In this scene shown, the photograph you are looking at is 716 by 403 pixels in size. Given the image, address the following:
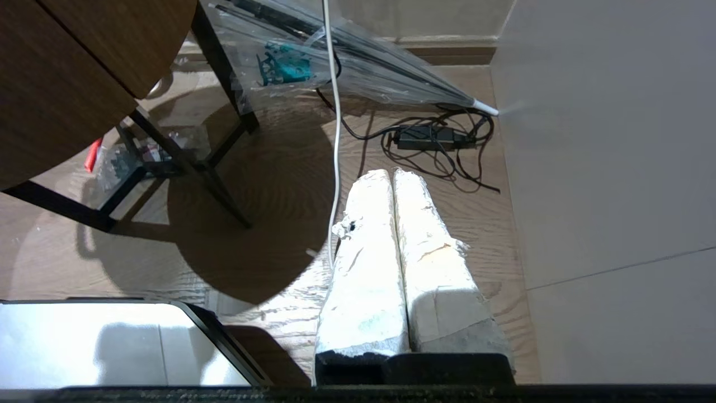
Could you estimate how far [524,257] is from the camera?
63.1 cm

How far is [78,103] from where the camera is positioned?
264 millimetres

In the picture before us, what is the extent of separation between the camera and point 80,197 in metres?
0.704

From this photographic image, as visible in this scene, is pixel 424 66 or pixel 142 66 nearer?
pixel 142 66

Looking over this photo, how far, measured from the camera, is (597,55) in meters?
0.404

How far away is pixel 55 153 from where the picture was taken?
280 mm

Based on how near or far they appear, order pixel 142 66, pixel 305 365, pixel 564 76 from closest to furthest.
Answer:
pixel 142 66 → pixel 564 76 → pixel 305 365

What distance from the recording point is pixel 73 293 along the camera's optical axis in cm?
64.9

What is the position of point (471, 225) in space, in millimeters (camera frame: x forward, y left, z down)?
(674, -221, 41)

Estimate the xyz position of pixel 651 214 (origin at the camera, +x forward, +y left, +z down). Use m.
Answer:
(0.339, -0.288, 0.011)

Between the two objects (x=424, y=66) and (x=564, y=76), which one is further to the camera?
(x=424, y=66)

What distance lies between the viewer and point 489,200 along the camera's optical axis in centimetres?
68.9

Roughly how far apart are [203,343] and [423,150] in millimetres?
532

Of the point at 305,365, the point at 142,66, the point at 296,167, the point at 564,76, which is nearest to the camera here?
the point at 142,66

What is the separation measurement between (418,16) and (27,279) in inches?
33.95

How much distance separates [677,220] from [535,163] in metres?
0.278

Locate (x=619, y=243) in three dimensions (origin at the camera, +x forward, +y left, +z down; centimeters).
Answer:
(38.4, -29.1, 4.4)

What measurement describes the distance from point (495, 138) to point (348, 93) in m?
0.316

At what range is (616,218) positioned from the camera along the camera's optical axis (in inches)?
15.20

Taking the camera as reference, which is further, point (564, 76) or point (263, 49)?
point (263, 49)

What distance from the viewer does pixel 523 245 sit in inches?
25.01

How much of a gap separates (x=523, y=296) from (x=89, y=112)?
65.0 centimetres

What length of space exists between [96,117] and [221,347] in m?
0.257
